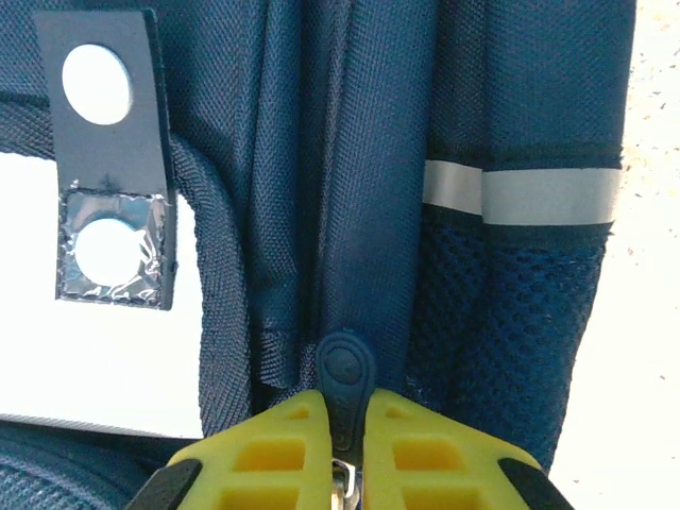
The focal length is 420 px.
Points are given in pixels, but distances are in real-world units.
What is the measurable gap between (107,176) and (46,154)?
15mm

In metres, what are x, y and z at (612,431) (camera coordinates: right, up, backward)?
(0.089, -0.057, -0.135)

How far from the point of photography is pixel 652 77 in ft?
0.411

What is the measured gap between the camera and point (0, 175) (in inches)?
3.42

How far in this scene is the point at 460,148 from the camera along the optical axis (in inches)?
4.04

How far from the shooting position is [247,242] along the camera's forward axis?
86 mm

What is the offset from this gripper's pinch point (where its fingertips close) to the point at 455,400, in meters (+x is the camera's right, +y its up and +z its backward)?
(0.027, 0.000, -0.009)

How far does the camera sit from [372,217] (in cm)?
8.2

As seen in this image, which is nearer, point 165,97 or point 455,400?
point 165,97

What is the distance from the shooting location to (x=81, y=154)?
8.3 cm

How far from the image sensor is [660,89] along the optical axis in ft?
0.410

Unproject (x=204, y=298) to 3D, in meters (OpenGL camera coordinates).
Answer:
(-0.029, -0.008, -0.086)

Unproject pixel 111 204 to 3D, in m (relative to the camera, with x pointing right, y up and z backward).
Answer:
(-0.047, 0.011, -0.085)

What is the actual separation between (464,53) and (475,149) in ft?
0.072

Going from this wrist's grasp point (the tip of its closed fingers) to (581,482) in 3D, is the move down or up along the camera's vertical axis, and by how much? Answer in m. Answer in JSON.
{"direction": "down", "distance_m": 0.041}

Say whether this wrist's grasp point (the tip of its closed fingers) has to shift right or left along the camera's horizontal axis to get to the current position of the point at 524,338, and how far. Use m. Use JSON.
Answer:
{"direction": "right", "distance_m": 0.040}

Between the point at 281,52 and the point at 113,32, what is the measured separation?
3.0 cm

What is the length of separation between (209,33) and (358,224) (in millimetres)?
48

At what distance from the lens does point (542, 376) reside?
9.4cm

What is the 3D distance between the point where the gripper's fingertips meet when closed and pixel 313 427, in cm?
2.2

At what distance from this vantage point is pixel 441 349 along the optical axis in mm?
104

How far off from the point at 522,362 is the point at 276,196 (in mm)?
66

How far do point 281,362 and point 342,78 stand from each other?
6.0 cm
